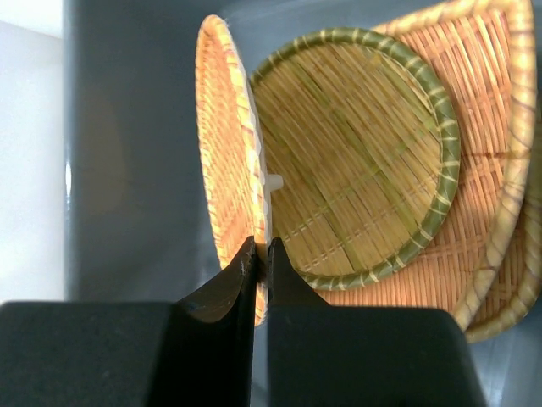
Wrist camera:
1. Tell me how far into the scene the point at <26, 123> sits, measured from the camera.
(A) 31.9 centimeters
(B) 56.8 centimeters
(B) 56.8 centimeters
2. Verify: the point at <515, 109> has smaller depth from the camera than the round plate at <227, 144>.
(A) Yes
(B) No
(A) Yes
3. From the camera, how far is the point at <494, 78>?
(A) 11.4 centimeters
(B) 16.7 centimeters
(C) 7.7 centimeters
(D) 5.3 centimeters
(B) 16.7 centimeters
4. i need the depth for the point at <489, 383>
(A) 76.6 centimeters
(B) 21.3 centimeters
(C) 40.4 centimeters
(B) 21.3 centimeters
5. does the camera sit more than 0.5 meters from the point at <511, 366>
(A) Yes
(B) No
(B) No
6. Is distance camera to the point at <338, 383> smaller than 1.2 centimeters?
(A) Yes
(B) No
(B) No
